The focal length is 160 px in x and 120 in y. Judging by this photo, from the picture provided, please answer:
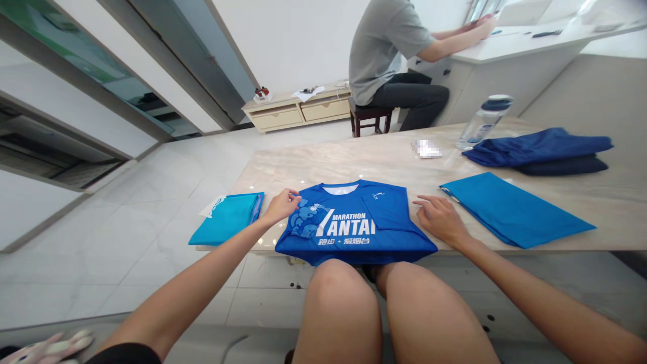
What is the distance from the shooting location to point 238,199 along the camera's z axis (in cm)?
61.8

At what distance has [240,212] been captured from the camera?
1.846 ft

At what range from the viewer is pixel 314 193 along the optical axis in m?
0.604

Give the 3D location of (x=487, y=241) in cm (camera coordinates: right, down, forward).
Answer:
(41.4, 19.5, 39.1)

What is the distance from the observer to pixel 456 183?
19.79 inches

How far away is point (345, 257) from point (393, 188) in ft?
1.247

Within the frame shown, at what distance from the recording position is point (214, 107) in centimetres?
222.1

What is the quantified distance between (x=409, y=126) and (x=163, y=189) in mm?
2432

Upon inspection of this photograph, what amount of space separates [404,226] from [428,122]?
3.060 ft

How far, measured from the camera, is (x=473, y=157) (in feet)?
1.899

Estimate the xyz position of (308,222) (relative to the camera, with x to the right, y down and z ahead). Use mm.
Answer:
(-39, 173, 518)

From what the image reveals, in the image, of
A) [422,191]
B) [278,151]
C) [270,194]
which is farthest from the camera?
[278,151]

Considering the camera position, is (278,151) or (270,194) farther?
(278,151)

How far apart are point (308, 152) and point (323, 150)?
0.087 metres

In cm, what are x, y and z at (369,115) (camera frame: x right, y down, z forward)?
(34.8, -64.3, 113.1)

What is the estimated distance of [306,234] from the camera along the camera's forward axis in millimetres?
479

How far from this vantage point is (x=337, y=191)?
1.939ft

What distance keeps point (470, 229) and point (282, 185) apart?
64.2 cm

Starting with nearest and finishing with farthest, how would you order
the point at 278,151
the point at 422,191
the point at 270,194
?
1. the point at 422,191
2. the point at 270,194
3. the point at 278,151

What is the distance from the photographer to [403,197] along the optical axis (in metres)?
0.510

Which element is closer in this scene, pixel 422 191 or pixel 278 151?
pixel 422 191

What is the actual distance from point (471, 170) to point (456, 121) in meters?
0.538
